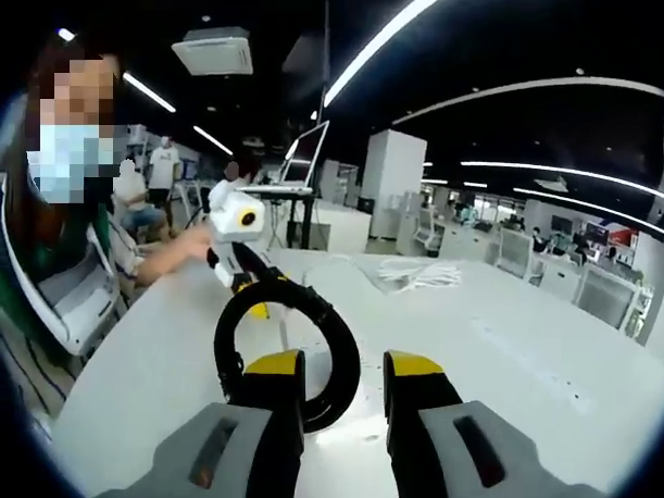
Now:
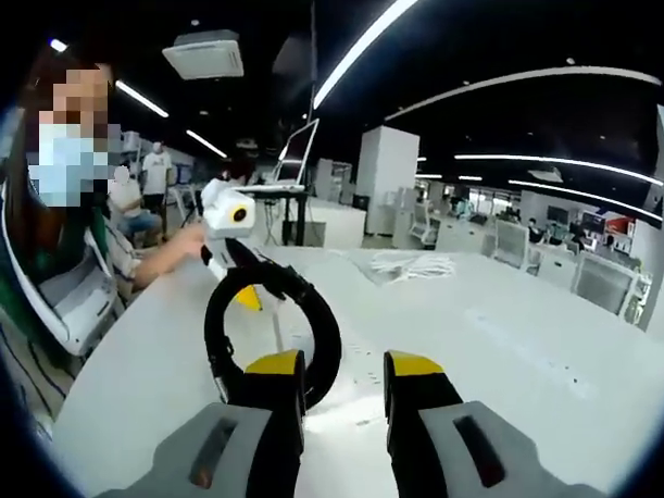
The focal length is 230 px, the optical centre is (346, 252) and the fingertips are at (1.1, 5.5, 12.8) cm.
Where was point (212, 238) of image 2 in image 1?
[219, 242]
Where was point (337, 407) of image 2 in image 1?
[348, 422]
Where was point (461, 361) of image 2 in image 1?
[465, 370]
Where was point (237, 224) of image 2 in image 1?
[245, 228]
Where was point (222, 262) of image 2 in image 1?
[228, 267]
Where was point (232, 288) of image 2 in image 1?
[243, 305]
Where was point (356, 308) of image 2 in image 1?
[363, 314]
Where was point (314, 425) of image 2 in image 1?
[323, 439]
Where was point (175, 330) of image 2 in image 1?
[177, 330]
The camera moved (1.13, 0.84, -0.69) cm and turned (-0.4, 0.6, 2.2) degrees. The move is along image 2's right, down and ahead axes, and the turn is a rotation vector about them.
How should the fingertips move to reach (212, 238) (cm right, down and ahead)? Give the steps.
Same point in image 1: (219, 242)
Lens distortion: too large to triangulate
Depth by eye ~ 28.2 cm
Right of the camera ~ -18.8 cm
Down from the camera ~ -2.0 cm
From the fingertips = (right, down, depth) - fingertips = (-18.8, -2.0, 28.2) - (1.1, 5.5, 12.8) = (-19.9, -7.5, 15.4) cm
Would closing now pinch that exact spot? no
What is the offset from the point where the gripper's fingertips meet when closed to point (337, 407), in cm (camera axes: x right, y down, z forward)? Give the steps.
Same point in image 1: (348, 422)
Lens distortion: too large to triangulate
Depth by eye ~ 18.0 cm
Right of the camera ~ -0.8 cm
Down from the camera ~ 14.5 cm
From the fingertips = (right, down, depth) - fingertips = (-0.8, 14.5, 18.0) - (1.1, 5.5, 12.8) = (-1.9, 9.0, 5.2) cm
Would closing now pinch that exact spot? no
